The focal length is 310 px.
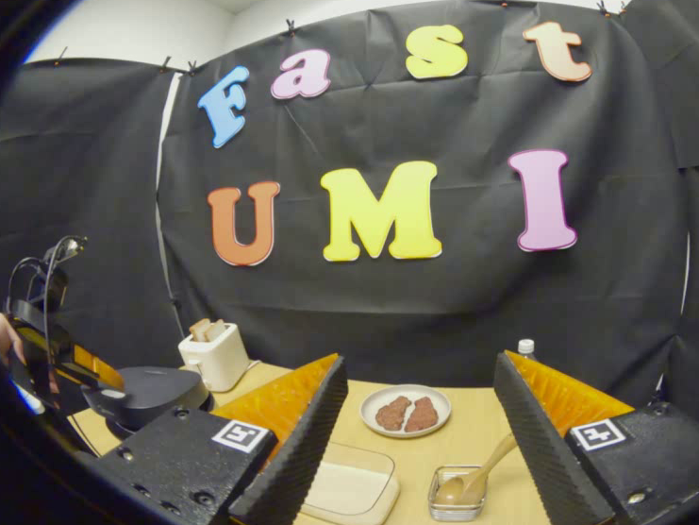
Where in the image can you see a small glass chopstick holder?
(457, 499)

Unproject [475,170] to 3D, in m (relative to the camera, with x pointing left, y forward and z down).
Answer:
(-0.340, 0.737, -0.288)

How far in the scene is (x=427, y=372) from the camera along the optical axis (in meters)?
0.830

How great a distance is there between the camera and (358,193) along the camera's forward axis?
0.875 metres

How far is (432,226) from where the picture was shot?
79.9 cm

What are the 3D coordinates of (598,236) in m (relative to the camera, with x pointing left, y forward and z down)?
(-0.653, 0.593, -0.068)

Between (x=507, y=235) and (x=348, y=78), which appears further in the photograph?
(x=348, y=78)

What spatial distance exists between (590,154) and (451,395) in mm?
826

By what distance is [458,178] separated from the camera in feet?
2.488

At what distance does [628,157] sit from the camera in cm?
51.6

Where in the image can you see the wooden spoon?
[484, 469]

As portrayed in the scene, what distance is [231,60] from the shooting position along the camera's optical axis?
0.933m

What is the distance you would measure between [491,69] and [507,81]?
0.233ft

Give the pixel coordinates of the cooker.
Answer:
(147, 394)

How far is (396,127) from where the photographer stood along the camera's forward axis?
804mm

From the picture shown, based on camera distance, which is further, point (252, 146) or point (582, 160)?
point (252, 146)

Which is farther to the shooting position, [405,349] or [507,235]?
[405,349]

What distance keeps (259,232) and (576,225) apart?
975 mm

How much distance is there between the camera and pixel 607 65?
1.558ft

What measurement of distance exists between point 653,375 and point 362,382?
36.25 inches
